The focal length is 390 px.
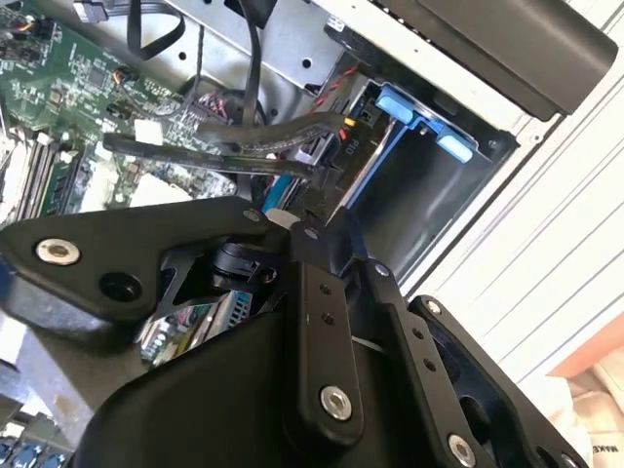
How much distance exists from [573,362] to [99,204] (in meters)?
0.58

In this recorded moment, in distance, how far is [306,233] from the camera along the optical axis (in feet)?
0.41

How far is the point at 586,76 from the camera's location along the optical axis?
0.14m

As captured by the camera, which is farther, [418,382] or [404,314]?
[404,314]

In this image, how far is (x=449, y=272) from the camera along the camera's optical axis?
0.38m

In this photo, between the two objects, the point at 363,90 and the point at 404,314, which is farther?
the point at 363,90

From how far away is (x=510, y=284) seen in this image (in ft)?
1.24

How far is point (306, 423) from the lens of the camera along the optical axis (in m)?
0.06

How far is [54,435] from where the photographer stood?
323mm

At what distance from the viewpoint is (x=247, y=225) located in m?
0.11

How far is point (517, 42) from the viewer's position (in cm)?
14.1

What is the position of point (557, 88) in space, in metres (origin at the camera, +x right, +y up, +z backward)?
(0.094, 0.056, -0.146)

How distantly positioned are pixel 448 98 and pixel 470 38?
0.02 meters

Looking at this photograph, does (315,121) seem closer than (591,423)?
Yes

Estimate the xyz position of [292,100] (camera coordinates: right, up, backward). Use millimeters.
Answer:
(-15, 105, -306)

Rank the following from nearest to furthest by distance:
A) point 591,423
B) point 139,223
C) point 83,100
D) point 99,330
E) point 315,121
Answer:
point 99,330 < point 139,223 < point 315,121 < point 83,100 < point 591,423

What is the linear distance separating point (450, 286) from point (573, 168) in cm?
15.0

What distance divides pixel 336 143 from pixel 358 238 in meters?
0.05

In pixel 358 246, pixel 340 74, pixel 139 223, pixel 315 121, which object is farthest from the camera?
pixel 340 74

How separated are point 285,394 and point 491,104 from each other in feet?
0.45

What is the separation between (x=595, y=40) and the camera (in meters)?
0.14

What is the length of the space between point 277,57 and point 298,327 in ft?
0.58

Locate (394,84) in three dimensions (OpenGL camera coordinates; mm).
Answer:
(35, 63, -164)
